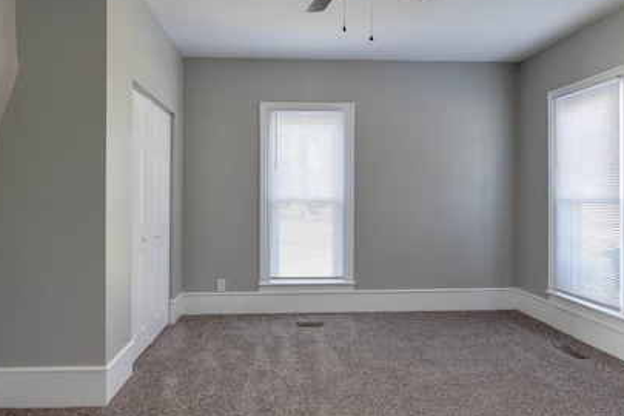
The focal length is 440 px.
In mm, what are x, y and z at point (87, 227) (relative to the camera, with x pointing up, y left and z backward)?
(-111, 1295, -2502)

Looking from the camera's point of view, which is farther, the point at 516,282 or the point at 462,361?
the point at 516,282

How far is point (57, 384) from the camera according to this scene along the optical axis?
2.48m

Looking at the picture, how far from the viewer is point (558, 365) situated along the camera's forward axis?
10.5 ft

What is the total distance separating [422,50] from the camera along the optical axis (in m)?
4.29

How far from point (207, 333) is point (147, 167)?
1511 mm

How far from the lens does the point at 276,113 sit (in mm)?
4528

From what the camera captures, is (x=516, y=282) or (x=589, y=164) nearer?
(x=589, y=164)

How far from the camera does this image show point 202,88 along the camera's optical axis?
4.44 meters

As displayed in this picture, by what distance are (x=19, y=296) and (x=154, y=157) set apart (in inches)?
61.3

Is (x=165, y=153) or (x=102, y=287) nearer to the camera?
(x=102, y=287)

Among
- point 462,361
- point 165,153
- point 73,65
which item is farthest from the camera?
point 165,153

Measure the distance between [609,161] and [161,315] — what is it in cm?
385

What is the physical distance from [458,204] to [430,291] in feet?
3.15

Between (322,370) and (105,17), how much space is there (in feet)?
8.54

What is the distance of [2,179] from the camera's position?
245cm

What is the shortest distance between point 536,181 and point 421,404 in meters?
2.79

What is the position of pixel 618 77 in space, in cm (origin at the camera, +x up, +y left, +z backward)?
(97, -227, -336)

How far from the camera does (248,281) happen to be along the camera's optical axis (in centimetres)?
449

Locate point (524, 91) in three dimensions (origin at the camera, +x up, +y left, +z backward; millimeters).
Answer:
(1196, -2178, -4628)

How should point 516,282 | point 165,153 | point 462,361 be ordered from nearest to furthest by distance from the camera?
point 462,361, point 165,153, point 516,282

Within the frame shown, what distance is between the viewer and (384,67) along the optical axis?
4.62 meters

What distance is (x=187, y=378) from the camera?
114 inches
